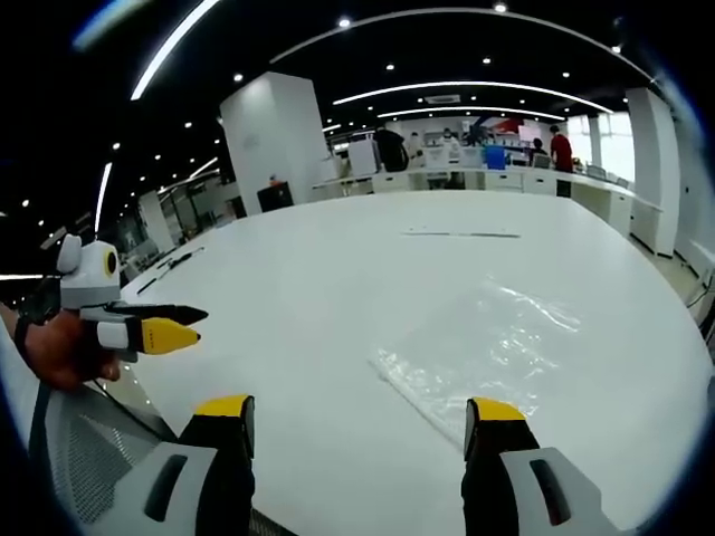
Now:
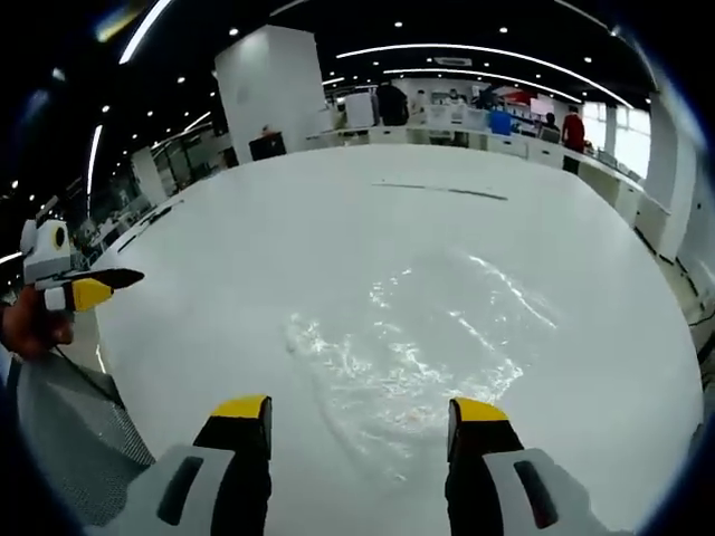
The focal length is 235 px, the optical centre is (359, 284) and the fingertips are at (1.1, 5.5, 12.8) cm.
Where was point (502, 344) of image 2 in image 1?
[536, 358]
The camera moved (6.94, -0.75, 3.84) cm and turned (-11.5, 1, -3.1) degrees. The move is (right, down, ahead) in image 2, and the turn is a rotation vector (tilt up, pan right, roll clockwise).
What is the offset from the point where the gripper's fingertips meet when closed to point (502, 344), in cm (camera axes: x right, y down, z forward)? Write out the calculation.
Same point in image 1: (536, 358)
Lens distortion: too large to triangulate
Estimated depth: about 16.7 cm
Right of the camera: about 12.0 cm
Down from the camera: about 5.0 cm
From the fingertips = (right, down, depth) - fingertips = (12.0, 5.0, 16.7) - (1.1, 5.5, 12.8) = (10.9, -0.5, 3.9) cm
Between the fingers? no
